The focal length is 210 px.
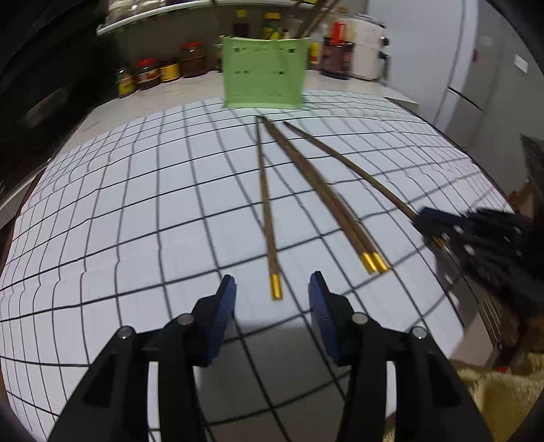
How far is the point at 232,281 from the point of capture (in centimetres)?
11.7

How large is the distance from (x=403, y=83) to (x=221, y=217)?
0.94 m

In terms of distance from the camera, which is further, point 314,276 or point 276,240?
point 276,240

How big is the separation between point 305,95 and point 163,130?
0.991 feet

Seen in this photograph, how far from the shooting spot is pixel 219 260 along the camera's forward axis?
141mm

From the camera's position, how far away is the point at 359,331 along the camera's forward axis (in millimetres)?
68

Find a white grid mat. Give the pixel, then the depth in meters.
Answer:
(136, 211), 0.165 meters

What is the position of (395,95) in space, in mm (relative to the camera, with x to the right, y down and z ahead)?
(465, -504, 565)

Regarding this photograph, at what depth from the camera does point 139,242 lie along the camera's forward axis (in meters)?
0.14

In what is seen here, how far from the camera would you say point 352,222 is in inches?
6.39

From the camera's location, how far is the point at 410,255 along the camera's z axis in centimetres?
14.8

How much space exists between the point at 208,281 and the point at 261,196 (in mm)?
87

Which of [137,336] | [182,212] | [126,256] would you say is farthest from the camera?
[182,212]

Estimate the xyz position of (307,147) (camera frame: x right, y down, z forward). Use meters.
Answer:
(0.043, -0.099, 0.236)

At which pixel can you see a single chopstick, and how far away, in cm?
[267, 207], 17.3 cm

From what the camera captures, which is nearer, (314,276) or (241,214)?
(314,276)

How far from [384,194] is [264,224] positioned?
0.425ft

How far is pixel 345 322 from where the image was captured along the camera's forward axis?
75mm

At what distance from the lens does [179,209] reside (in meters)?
0.17

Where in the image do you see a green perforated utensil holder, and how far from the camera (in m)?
[263, 72], 0.269 m
